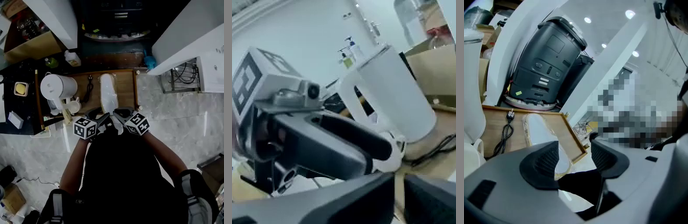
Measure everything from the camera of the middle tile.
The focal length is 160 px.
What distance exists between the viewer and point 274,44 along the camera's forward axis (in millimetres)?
2934

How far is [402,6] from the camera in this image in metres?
1.597

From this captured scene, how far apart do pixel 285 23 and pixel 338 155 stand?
3.454 metres

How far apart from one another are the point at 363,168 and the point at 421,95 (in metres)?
0.330

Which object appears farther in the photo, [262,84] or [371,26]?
[371,26]

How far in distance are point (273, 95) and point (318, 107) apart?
0.064m

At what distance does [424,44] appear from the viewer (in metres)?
1.093

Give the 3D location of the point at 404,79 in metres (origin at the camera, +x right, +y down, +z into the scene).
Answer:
(0.142, -0.079, 0.356)

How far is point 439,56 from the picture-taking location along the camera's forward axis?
0.659 m

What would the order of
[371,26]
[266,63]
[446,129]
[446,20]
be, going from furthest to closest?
1. [371,26]
2. [446,20]
3. [446,129]
4. [266,63]

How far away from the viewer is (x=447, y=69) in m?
0.635

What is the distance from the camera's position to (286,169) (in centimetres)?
18.2

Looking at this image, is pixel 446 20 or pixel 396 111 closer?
pixel 396 111

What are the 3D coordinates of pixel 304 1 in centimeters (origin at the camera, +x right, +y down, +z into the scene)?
(-92.5, -212.9, 287.0)

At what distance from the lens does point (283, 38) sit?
9.642ft

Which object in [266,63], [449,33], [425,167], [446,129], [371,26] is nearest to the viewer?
[266,63]

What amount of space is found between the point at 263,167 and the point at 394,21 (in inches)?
146.37

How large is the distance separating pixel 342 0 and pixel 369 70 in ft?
11.132

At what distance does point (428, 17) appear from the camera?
1.035 m

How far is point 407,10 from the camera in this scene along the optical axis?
1553mm

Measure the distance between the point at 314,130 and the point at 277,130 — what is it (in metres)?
0.041

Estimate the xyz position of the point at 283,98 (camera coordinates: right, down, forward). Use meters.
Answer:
(-0.067, -0.014, 0.183)

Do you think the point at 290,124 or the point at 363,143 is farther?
the point at 363,143
